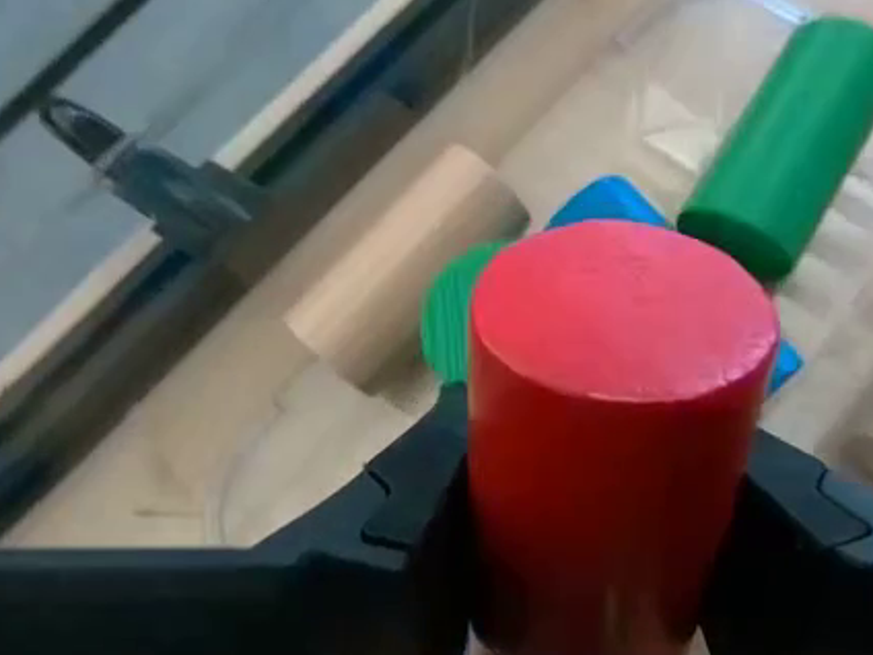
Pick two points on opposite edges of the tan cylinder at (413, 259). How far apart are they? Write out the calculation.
Real size ≈ 5.9 cm
Edge pixels: (321, 355), (493, 177)
Size in pixels = √((493 − 321)² + (355 − 177)²) = 248 px
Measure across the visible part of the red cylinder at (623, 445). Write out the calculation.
Real size ≈ 4.2 cm
Edge pixels: (623, 223), (623, 618)
Size in pixels = 618 − 223 = 395 px
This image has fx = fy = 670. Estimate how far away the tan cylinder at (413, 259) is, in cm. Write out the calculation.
Distance from the camera = focal length × real size ÷ size in pixels = 670 × 5.9 ÷ 248 = 15.9 cm
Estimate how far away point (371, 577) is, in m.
0.049
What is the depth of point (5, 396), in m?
0.178
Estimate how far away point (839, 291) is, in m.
0.169
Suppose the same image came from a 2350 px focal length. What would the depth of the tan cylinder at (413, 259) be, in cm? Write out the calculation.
Distance from the camera = focal length × real size ÷ size in pixels = 2350 × 5.9 ÷ 248 = 55.9 cm
